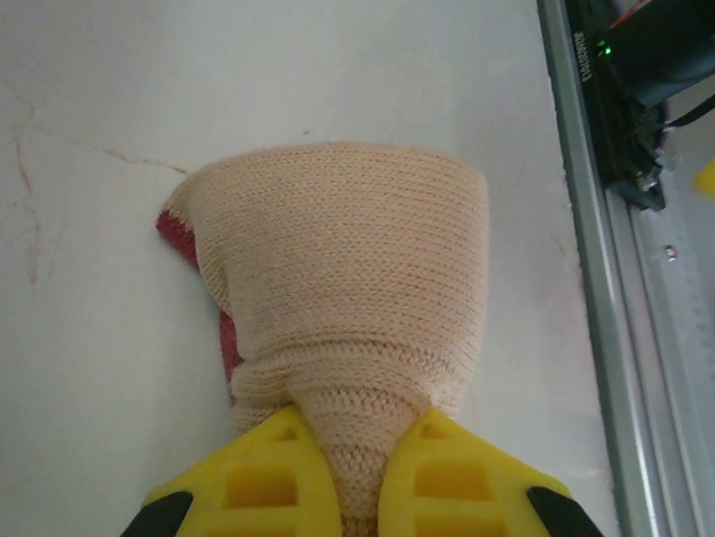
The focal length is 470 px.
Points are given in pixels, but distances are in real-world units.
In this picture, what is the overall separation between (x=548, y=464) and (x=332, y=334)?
13.5 centimetres

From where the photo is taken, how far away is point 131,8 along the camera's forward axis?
0.12 meters

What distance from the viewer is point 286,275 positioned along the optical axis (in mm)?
89

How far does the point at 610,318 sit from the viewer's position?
24.5cm

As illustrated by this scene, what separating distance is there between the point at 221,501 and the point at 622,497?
0.21 metres

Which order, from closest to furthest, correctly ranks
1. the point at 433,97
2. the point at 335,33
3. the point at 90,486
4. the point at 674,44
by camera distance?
1. the point at 90,486
2. the point at 335,33
3. the point at 433,97
4. the point at 674,44

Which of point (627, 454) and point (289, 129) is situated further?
point (627, 454)

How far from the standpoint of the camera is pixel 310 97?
15.5cm

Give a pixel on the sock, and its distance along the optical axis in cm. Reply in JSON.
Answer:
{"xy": [346, 268], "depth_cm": 8.6}

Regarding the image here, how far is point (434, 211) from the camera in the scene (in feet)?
0.30

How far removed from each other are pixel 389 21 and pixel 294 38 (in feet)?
0.19

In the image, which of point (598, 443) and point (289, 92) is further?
point (598, 443)

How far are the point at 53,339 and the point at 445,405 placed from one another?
79 millimetres

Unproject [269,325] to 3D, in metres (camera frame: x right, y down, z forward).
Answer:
(-0.017, 0.011, 0.088)

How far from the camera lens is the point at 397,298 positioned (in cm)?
8.5

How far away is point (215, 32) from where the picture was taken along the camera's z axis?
13.9 cm

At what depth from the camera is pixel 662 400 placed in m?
0.25

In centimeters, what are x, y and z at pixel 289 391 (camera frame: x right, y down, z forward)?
(-1.2, 2.2, 8.4)
